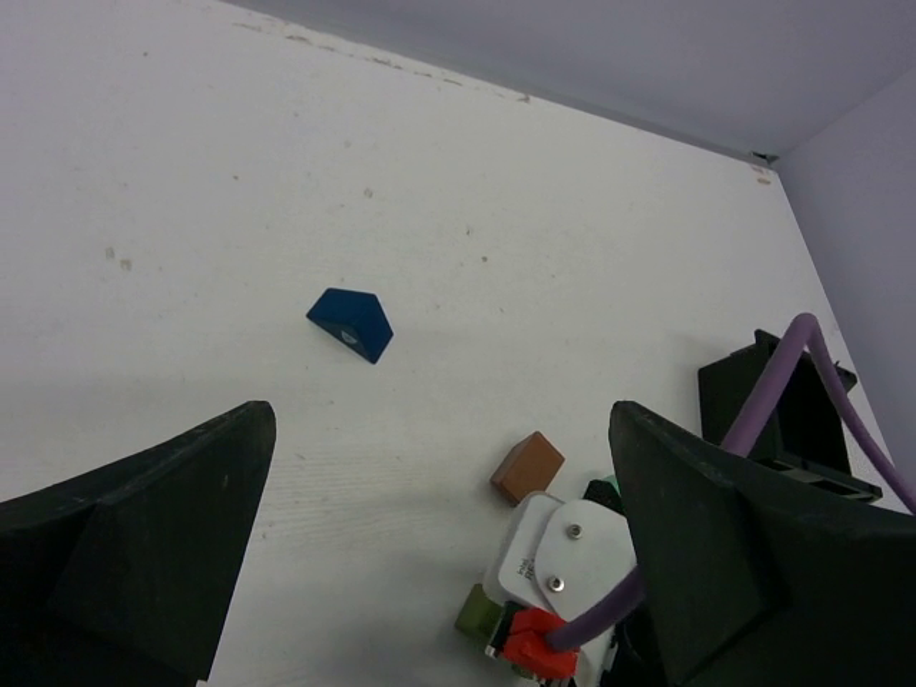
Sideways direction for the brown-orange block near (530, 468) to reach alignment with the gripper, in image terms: left.
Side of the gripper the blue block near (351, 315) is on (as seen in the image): left
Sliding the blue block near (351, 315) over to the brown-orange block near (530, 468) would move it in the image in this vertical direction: down.
